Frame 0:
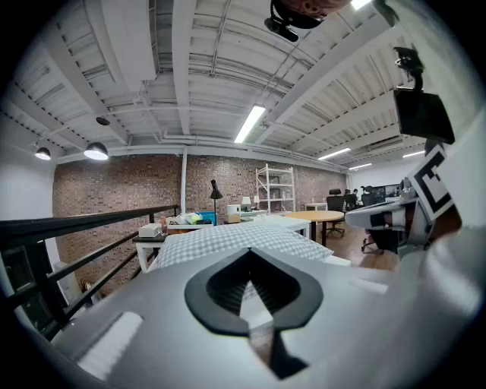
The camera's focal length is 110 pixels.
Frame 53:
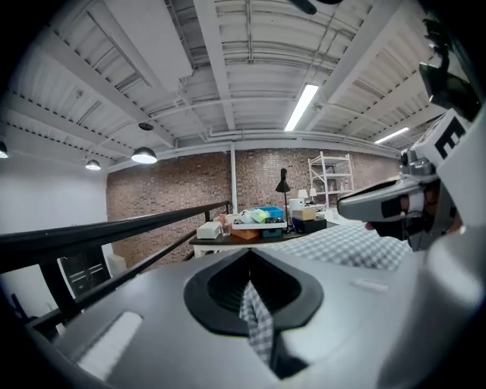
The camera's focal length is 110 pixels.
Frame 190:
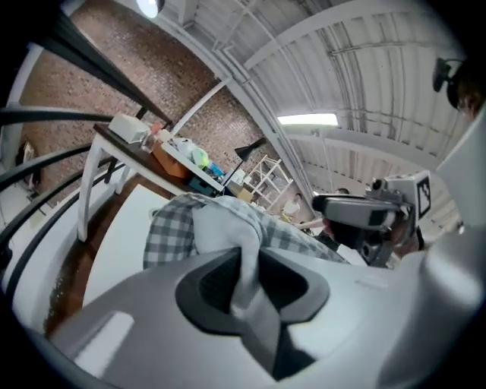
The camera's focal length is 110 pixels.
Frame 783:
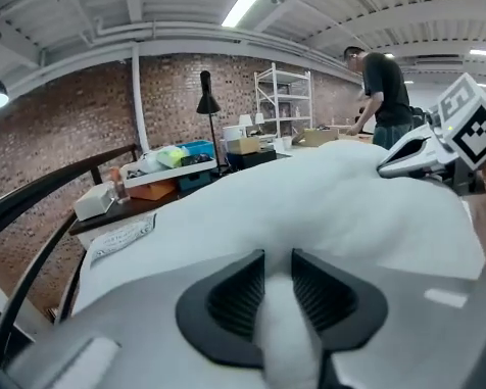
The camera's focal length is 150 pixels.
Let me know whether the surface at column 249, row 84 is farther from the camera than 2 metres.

yes

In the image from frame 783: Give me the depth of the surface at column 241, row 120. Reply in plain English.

From where the picture was taken, the surface at column 241, row 120 is about 2.15 metres away.

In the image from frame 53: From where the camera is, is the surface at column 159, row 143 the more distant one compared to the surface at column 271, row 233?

yes

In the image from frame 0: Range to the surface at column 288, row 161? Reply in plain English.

Relative to the camera, the surface at column 288, row 161 sits at a depth of 4.16 metres.

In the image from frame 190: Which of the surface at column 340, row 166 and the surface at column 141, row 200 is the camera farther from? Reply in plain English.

Of the surface at column 340, row 166 and the surface at column 141, row 200, the one with the larger depth is the surface at column 340, row 166.

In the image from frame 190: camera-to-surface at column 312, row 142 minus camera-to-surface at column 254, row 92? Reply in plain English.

The surface at column 312, row 142 sits deeper in the scene than the surface at column 254, row 92, by 0.71 metres.

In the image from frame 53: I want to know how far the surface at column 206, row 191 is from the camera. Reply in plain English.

The surface at column 206, row 191 lies at roughly 3.08 metres from the camera.

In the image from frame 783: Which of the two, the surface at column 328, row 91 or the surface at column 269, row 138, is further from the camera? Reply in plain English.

Ranking the surface at column 328, row 91 and the surface at column 269, row 138 by depth, the farther comes out as the surface at column 328, row 91.

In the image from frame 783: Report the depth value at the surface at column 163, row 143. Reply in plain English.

The image puts the surface at column 163, row 143 at a depth of 2.47 metres.

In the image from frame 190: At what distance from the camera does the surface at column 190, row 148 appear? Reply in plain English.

The distance between the lens and the surface at column 190, row 148 is 0.57 metres.

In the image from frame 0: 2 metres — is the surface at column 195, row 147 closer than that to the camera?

no

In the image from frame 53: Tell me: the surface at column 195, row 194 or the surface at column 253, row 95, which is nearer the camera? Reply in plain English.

Comparing the surface at column 195, row 194 with the surface at column 253, row 95, the nearer to the camera is the surface at column 253, row 95.

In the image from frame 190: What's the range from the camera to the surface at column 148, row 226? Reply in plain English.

From where the picture was taken, the surface at column 148, row 226 is about 0.19 metres away.

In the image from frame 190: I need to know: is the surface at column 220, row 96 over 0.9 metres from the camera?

yes

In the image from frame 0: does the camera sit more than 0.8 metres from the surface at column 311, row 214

yes

